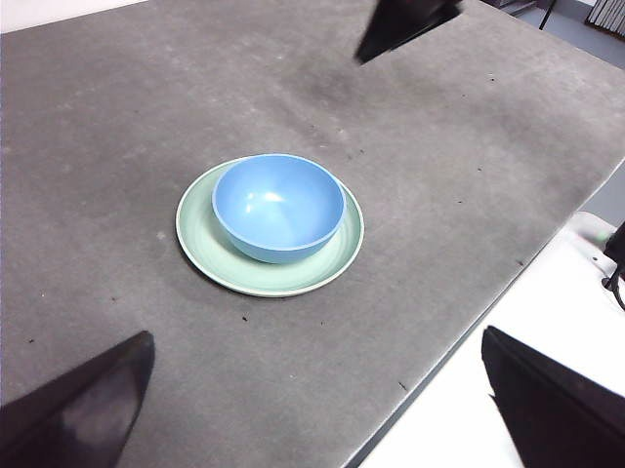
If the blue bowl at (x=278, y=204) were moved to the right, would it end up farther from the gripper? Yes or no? no
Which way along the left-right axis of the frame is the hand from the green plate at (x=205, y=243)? right
